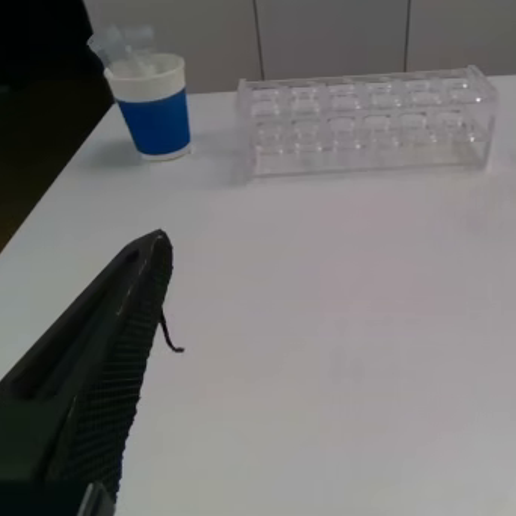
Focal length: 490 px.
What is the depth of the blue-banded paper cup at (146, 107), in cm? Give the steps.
Real size ≈ 6.3 cm
Edges: (121, 110), (186, 104)
Size in pixels = √((186 - 121)² + (110 - 104)²) = 65 px
Distance = focal length × real size / size in pixels = 490 × 6.3 / 65 = 47.5 cm
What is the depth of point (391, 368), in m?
0.30
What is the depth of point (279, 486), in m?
0.25
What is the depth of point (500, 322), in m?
0.32
